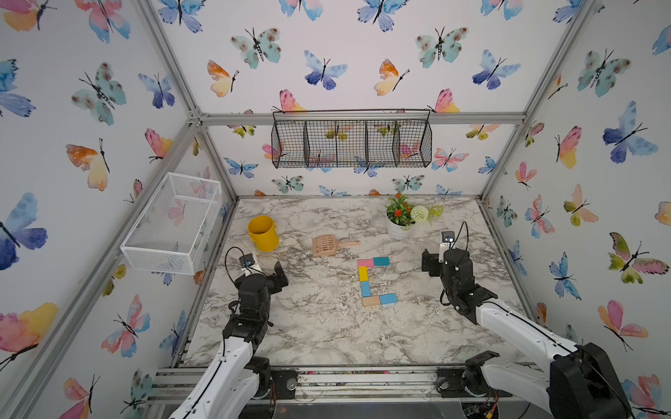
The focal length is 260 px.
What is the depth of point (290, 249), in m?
1.055
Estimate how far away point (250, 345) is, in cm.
56.8
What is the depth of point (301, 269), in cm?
99.5
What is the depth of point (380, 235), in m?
1.100
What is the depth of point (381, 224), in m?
1.131
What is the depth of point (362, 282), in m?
0.958
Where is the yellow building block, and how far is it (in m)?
(363, 274), 0.972 m
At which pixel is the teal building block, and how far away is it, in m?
(378, 261), 1.010 m
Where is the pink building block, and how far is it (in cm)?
(368, 263), 100.6 cm
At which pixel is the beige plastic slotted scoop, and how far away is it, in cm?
(323, 245), 105.0 cm
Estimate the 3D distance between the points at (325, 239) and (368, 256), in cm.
18.6
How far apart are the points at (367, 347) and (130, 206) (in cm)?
76.5
